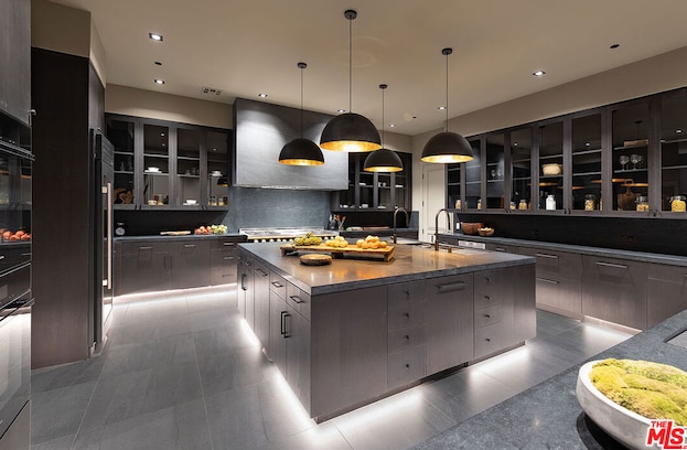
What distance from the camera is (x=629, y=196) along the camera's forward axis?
148 inches

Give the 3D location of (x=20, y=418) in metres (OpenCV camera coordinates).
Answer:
(-1.52, 0.91, 1.55)

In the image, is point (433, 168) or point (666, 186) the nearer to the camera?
point (666, 186)

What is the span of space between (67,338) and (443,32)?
4.45m

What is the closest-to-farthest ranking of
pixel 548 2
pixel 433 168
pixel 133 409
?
pixel 133 409 → pixel 548 2 → pixel 433 168

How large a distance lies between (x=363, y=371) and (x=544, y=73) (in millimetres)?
4221

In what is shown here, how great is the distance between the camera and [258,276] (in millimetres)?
3034

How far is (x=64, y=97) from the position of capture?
2836 millimetres

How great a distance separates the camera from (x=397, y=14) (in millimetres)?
2944

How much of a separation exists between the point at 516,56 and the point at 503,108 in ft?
5.26

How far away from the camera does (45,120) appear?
108 inches

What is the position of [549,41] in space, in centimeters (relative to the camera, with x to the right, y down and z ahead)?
(211, -188, 336)

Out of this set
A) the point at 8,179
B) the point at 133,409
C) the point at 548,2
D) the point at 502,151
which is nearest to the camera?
the point at 8,179

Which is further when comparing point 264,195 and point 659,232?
point 264,195

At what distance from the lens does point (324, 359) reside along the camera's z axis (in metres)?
1.96

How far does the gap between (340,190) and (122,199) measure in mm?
3553

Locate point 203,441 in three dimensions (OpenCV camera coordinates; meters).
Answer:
(-0.82, 1.26, 1.91)

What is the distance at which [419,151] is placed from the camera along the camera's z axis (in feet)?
24.1

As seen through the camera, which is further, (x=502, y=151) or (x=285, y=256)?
(x=502, y=151)

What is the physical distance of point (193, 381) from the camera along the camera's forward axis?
2.57m

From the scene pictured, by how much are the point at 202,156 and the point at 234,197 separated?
895 millimetres

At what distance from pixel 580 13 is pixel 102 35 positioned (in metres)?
4.61

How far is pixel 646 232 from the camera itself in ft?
12.8
